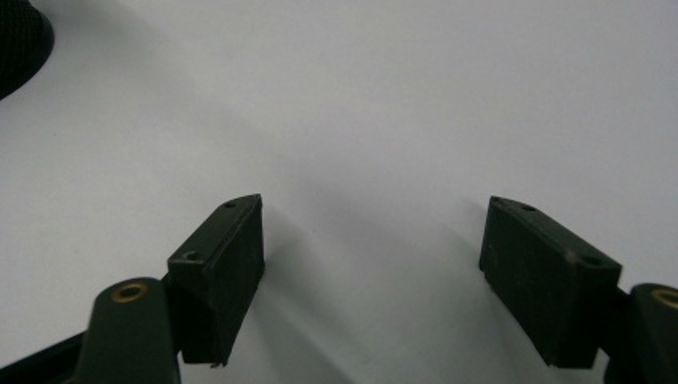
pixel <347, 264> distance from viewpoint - 104mm
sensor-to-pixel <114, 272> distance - 104mm
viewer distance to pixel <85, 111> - 138mm
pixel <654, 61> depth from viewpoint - 146mm
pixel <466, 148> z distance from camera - 125mm
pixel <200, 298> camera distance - 60mm
